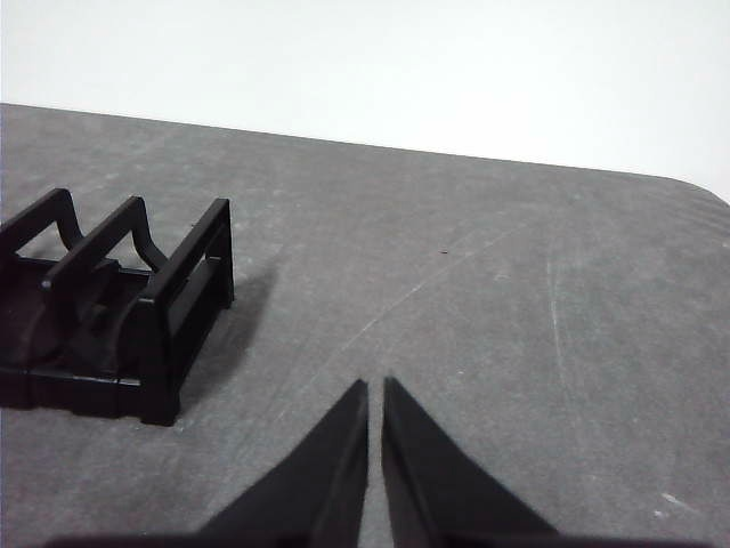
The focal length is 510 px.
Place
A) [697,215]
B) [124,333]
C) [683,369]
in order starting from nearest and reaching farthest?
1. [124,333]
2. [683,369]
3. [697,215]

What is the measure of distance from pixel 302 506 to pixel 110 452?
22.2cm

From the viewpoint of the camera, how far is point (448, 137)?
0.708 m

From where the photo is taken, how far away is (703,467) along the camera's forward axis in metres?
0.282

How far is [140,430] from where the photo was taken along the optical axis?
0.866 feet

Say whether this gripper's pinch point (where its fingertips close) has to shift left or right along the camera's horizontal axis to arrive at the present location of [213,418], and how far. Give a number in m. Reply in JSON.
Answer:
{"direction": "left", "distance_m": 0.087}

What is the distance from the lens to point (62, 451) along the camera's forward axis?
0.248 m

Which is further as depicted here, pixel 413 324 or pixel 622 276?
pixel 622 276

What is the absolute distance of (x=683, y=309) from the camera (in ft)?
1.385

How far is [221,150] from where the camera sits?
24.74 inches

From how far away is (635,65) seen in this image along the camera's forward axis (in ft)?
2.150

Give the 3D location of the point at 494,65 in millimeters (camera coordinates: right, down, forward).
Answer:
(154, -265, 661)

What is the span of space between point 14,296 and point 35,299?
12 millimetres

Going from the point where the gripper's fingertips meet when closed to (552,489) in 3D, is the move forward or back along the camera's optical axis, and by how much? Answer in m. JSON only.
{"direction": "forward", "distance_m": 0.137}

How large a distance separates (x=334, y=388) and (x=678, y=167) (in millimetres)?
645

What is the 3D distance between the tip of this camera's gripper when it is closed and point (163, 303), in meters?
0.154

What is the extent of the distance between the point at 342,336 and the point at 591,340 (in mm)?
180

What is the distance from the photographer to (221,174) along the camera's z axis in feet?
1.851

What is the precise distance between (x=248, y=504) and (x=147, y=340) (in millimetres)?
188

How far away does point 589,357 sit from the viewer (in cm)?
35.4

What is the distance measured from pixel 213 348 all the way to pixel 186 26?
0.498 meters

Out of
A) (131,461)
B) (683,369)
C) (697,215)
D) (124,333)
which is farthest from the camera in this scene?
(697,215)

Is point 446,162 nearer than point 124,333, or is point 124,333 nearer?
point 124,333

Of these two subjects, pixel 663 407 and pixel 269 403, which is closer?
pixel 269 403

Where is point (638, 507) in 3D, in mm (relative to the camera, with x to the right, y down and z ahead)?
(131, 117, 256)

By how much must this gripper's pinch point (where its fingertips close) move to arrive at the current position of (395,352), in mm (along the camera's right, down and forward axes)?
(13, 23, 215)

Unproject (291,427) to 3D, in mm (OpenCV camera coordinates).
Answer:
(-44, 83, 276)
